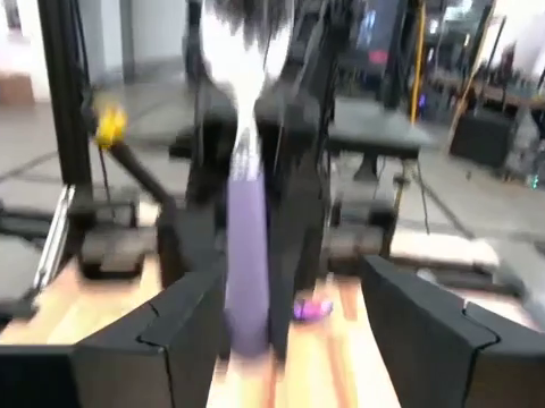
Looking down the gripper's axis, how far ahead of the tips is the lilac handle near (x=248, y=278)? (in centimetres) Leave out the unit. 2.5
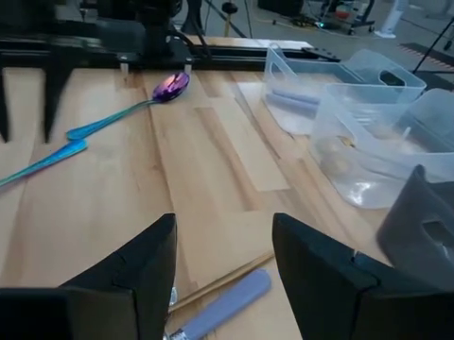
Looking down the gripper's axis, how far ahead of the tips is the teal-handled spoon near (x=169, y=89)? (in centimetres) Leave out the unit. 35.5
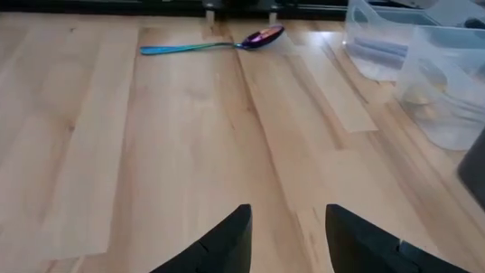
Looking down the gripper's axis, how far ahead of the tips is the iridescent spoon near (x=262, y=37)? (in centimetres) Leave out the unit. 36.8
